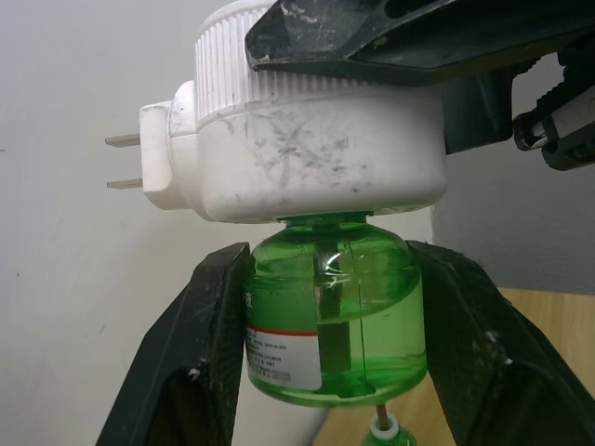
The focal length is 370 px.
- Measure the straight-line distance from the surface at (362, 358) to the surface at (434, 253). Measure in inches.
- 1.1in
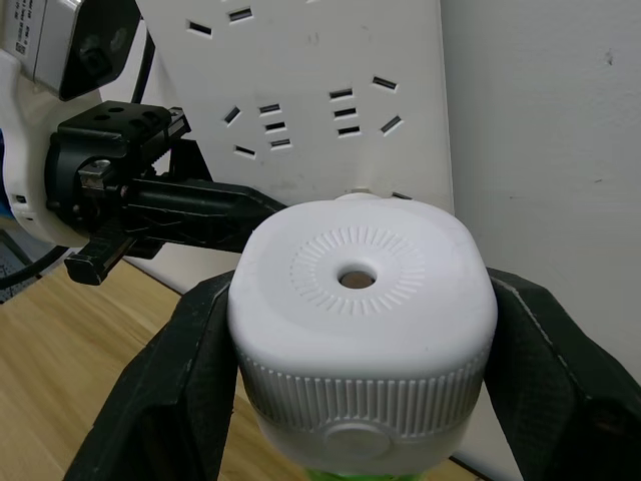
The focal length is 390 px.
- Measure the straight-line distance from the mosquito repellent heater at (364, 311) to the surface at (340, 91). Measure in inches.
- 2.9in
